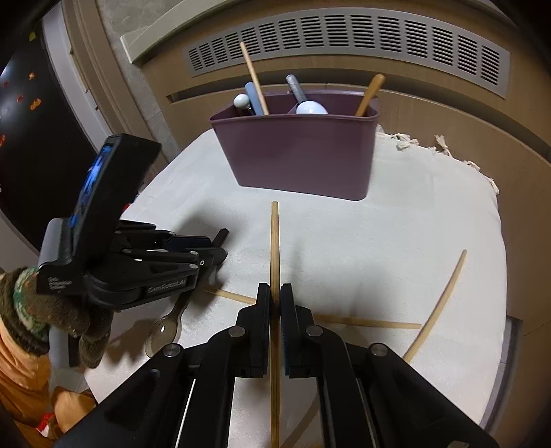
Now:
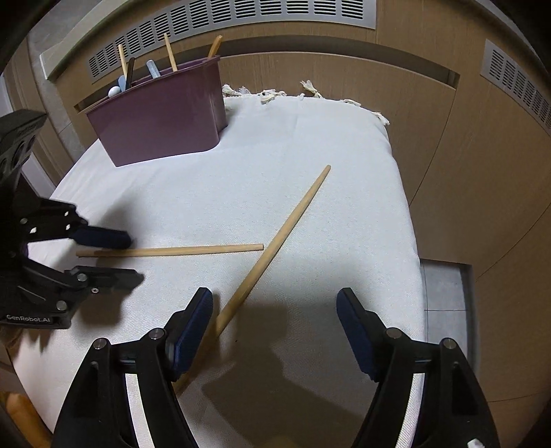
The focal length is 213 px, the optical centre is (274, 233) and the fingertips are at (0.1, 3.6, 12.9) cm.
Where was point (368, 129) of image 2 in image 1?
[487, 203]
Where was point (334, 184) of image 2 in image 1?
[469, 272]
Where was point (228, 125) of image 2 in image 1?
[372, 171]
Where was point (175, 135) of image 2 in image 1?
[329, 178]
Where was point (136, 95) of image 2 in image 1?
[287, 123]
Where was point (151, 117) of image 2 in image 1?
[304, 153]
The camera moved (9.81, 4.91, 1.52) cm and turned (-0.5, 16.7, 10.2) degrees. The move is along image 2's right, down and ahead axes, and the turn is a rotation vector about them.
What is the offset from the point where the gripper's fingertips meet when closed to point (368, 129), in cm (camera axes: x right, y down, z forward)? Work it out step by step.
Same point in image 1: (487, 203)
Lens distortion: too large to triangulate
Depth by eye ~ 24.0 cm
Right of the camera ~ 12.6 cm
Down from the camera ~ -13.9 cm
Offset = (right, down, depth) - fingertips = (12.6, -13.9, 24.0) - (0.1, 3.6, 12.9) = (12.5, -17.5, 11.1) cm
If I closed now, would that point be between the fingertips? no
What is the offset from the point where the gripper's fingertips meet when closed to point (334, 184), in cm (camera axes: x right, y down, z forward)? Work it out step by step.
Same point in image 1: (469, 272)
Lens distortion: noticeable, but triangulation still works here
Without the rotation = (469, 272) rotated by (0.5, -16.7, -10.2) degrees = (380, 239)
Shift in y = 239 - 184 = 55 px
Pixels from centre = 239 - 233 = 6 px
Depth = (focal length * move down - pixels from centre * move ahead) / shift = (213 * 4.91 - 6 * 1.52) / 55 = (1045.83 - 9.12) / 55 = 1036.71 / 55 = 18.8 cm
Right of the camera ~ 5.6 cm
Down from the camera ~ -4.5 cm
Offset = (right, down, depth) - fingertips = (5.6, -4.5, 18.8) - (0.1, 3.6, 12.9) = (5.5, -8.1, 5.9) cm
If I closed now, would that point be between the fingertips? no
